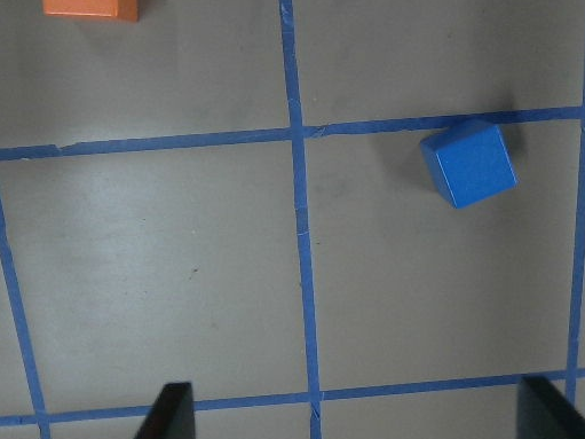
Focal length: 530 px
What's the depth to the spot at x=97, y=10 in metres? Leave out the unit.
0.353
Let me know the depth of the spot at x=584, y=185. Measure in metres. Leave out the unit.
0.434
Please give distance of the spot at x=584, y=185 from the spot at x=97, y=10. Measure in metres. Leave out the unit.
0.400
Camera-to-spot at x=125, y=296 range in metres? Leave out the unit.
0.461
I'm wondering how far the spot at x=132, y=142 is from the spot at x=125, y=296. Measure in metres. Leave out the unit.
0.132
